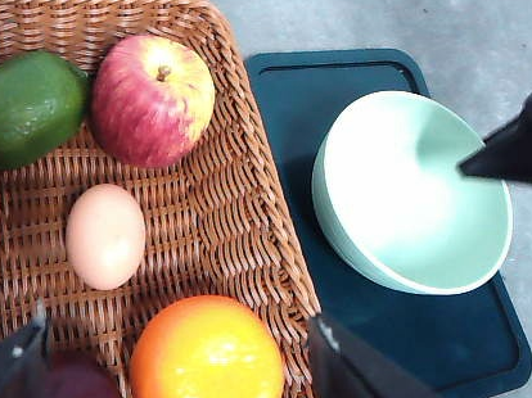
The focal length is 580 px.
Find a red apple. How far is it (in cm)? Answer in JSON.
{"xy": [152, 103], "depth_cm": 31.3}
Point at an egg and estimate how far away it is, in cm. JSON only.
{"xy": [107, 225], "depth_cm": 31.2}
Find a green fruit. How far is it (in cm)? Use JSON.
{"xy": [27, 104], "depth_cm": 30.7}
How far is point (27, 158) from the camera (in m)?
0.322
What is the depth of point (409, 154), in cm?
43.1
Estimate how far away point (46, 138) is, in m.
0.319
